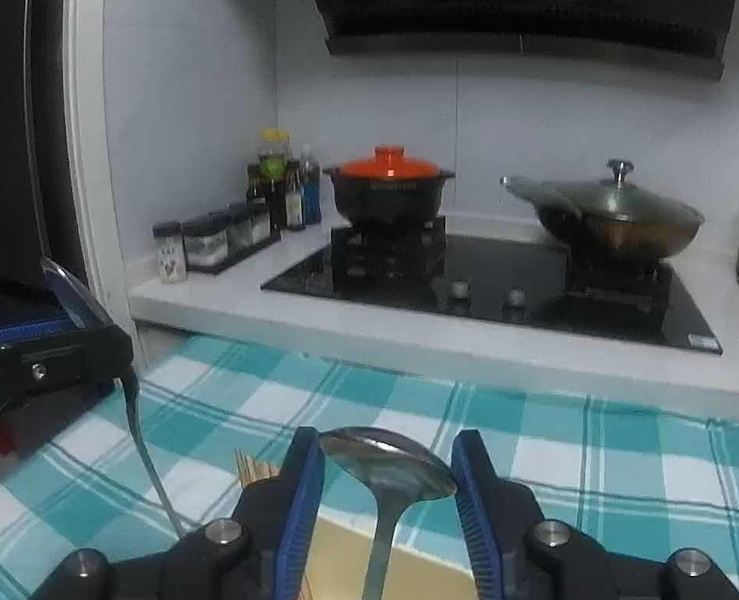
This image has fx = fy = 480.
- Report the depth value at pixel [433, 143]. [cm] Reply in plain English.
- Looks like 108.5cm.
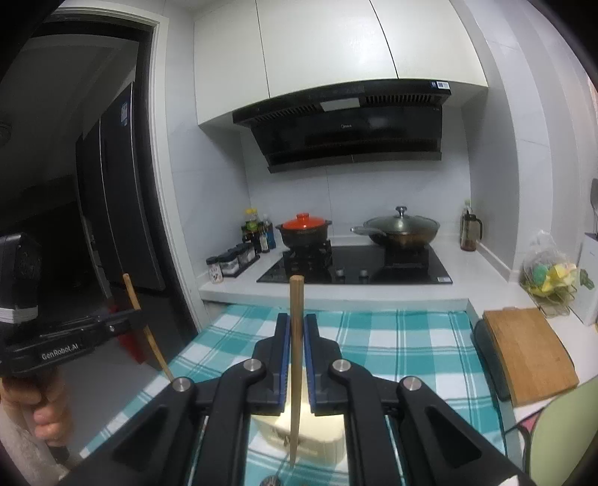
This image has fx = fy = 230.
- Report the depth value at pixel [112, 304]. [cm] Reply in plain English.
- Looks like 148.2cm.
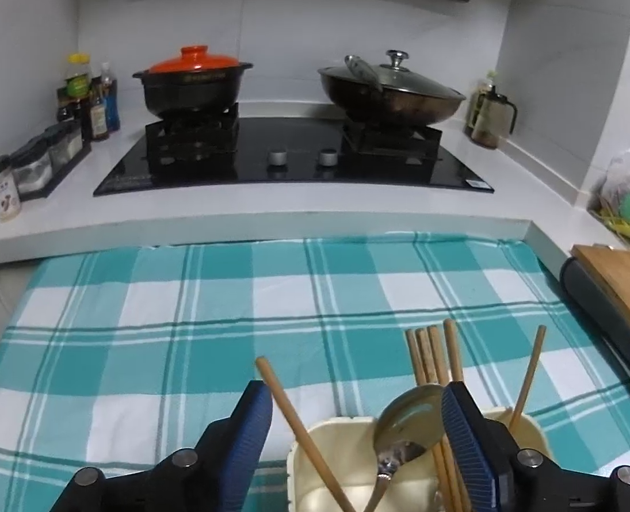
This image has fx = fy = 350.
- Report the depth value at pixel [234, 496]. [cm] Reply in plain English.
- Looks like 7.2cm.
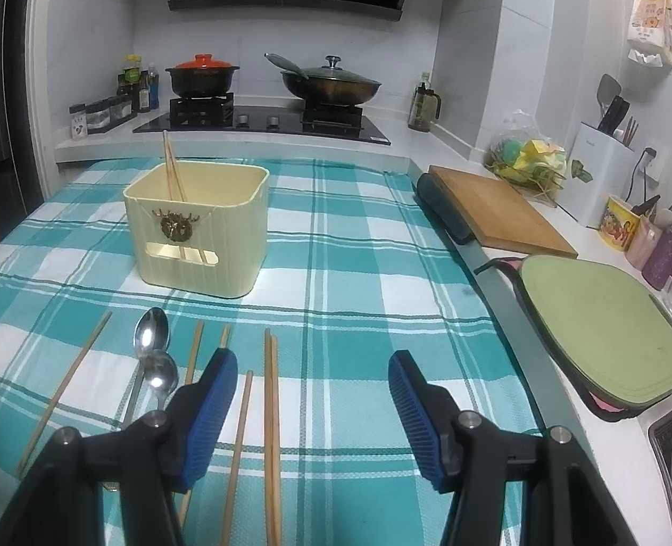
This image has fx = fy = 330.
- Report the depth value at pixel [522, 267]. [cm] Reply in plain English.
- Looks like 38.5cm.
